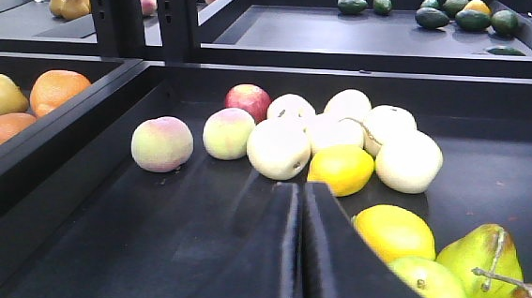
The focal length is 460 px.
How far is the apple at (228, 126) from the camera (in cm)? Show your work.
True size ≈ 7.8 cm
Endpoints: (218, 159), (235, 108)
Size in pixels = √((235 − 218)² + (159 − 108)²) = 54 px
Depth = focal length × true size / size in pixels = 460 × 7.8 / 54 = 66.4 cm
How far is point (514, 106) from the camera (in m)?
0.796
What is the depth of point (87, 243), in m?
0.518
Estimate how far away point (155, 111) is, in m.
0.816
